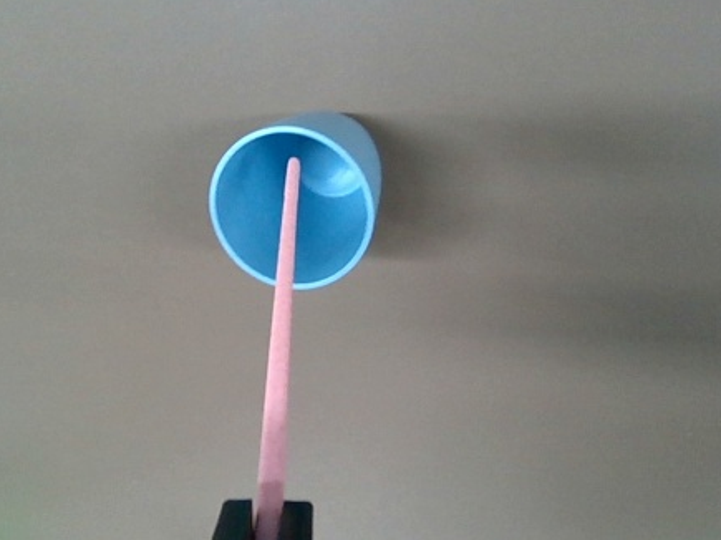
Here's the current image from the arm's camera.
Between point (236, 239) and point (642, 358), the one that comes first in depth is point (236, 239).
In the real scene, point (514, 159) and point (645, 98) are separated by 7 cm, point to point.
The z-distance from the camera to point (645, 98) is 36 cm.
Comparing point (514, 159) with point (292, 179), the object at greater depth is point (514, 159).
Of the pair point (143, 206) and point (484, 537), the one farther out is point (484, 537).
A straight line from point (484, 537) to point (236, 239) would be 33 cm long.
